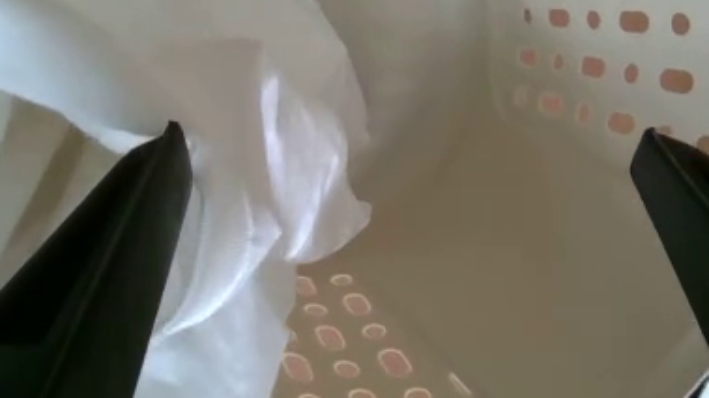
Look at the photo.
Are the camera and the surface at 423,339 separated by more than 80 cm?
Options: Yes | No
No
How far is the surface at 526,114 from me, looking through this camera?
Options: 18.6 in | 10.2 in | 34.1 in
18.6 in
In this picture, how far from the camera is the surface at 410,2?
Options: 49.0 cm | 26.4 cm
49.0 cm
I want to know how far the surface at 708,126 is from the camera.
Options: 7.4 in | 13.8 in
13.8 in
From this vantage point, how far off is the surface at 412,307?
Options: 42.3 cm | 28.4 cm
42.3 cm
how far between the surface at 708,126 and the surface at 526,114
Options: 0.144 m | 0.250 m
0.144 m
